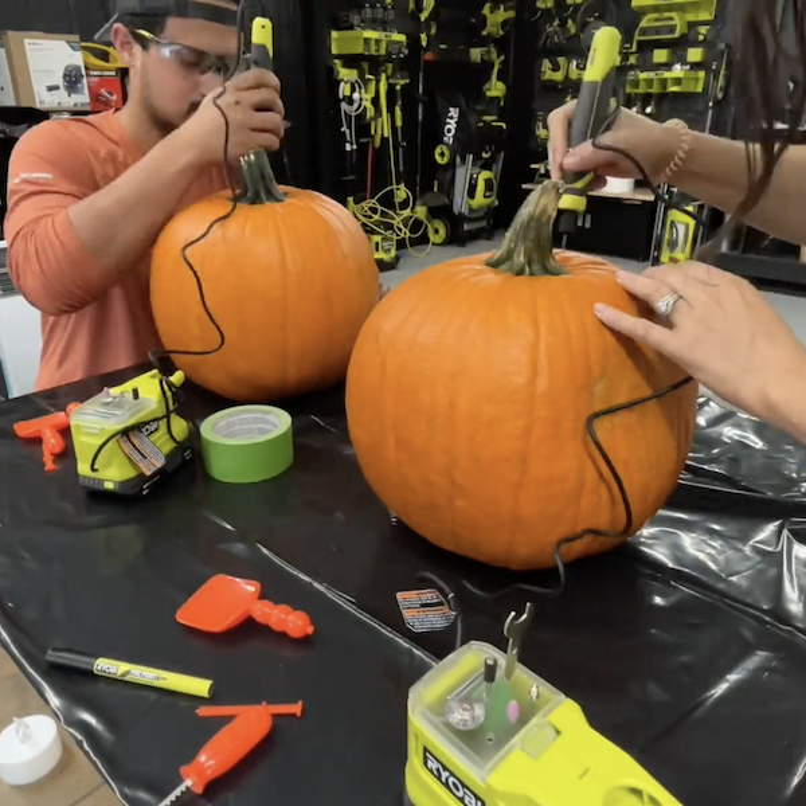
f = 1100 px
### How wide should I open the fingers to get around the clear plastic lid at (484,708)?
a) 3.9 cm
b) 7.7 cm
b

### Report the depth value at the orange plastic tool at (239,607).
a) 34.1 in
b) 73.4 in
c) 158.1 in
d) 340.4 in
a

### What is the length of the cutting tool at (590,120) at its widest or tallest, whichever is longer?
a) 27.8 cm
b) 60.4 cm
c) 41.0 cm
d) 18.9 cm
d

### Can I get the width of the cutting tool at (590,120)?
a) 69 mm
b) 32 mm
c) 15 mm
b

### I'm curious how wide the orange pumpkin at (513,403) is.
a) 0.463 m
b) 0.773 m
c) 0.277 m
c

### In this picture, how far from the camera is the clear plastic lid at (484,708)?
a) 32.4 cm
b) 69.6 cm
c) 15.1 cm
b

